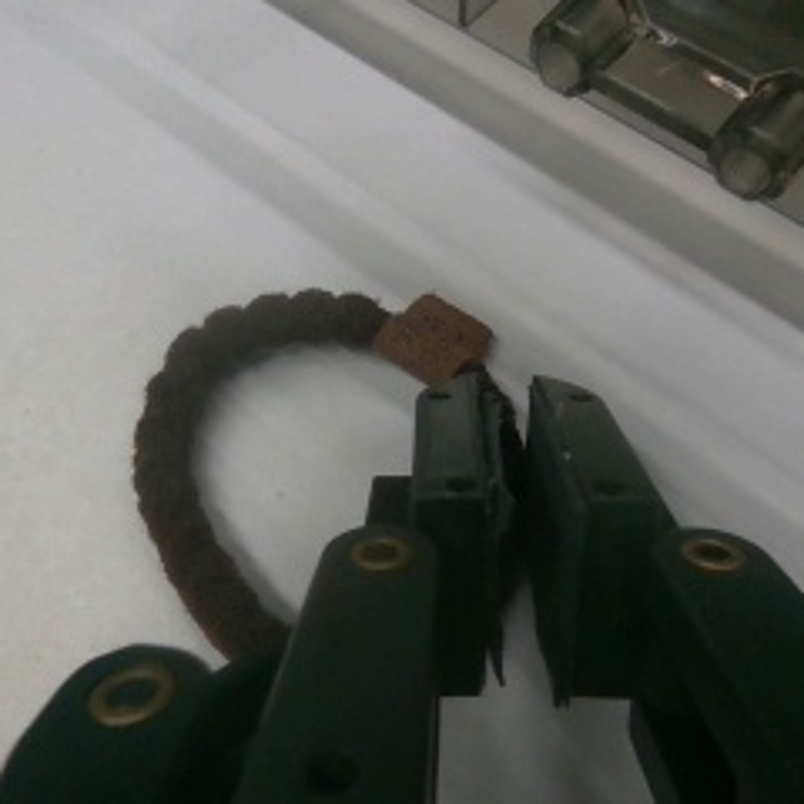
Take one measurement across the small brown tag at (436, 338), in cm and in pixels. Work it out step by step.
Real span ≈ 1.4 cm
Edge pixels: (412, 375), (455, 310)
Span in pixels = √((455 - 412)² + (375 - 310)²) = 78 px
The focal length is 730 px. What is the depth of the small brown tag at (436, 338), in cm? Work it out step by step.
Distance from the camera = focal length · real span / span in pixels = 730 · 1.4 / 78 = 13.1 cm
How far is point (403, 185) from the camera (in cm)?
13.9
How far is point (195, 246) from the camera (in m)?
0.13
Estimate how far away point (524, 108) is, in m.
0.15
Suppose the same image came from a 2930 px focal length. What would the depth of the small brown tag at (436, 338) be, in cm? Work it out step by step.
Distance from the camera = focal length · real span / span in pixels = 2930 · 1.4 / 78 = 52.6 cm
